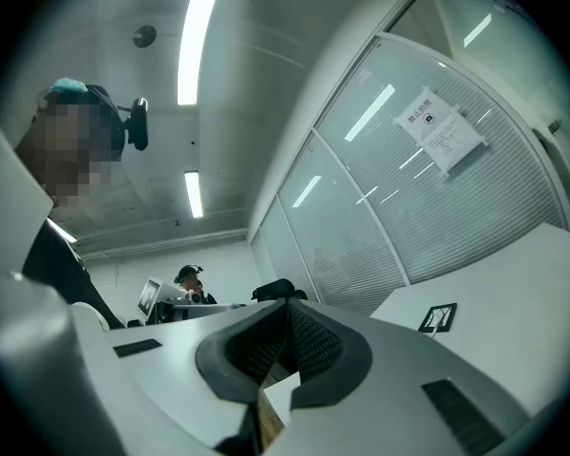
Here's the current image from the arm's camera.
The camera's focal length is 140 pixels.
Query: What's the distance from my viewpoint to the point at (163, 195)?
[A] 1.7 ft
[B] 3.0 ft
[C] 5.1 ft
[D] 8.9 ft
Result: D
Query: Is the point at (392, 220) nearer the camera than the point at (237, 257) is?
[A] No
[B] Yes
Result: B
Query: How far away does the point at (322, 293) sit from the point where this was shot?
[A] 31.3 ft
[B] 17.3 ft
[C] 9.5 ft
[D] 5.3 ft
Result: D
